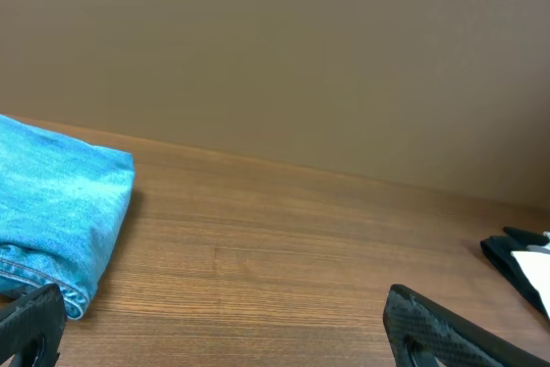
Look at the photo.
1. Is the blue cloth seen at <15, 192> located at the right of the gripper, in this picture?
Nope
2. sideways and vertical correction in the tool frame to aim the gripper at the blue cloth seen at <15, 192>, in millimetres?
Left by 201 mm / down by 71 mm
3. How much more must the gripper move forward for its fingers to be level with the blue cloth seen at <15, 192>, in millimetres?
~205 mm
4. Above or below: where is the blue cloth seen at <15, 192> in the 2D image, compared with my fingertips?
Above
